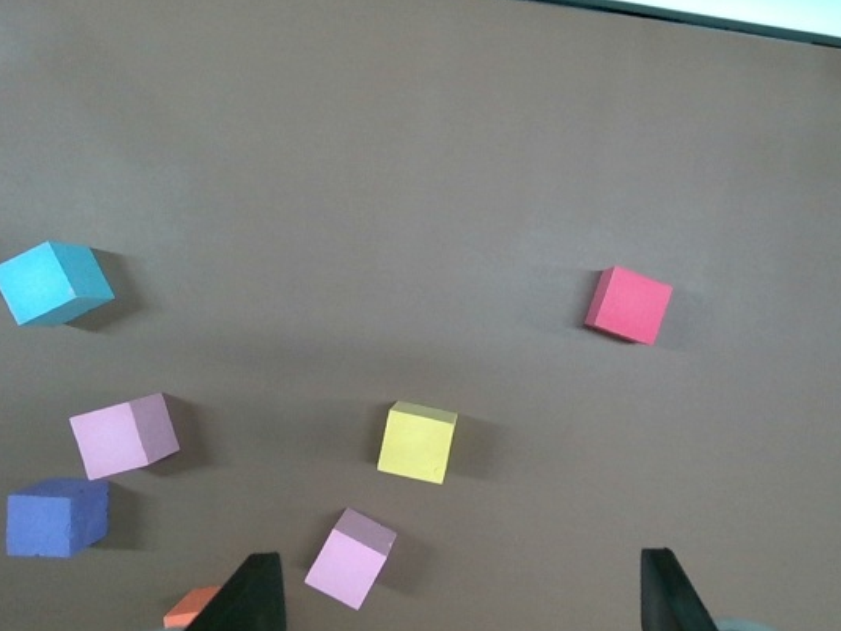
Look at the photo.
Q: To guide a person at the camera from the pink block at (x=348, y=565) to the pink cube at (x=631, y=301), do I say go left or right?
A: right
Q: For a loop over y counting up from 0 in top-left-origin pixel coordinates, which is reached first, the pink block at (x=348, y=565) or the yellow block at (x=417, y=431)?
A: the yellow block
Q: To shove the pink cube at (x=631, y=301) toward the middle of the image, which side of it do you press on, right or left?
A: right
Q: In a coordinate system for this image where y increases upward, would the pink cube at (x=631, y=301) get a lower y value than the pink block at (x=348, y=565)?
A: no
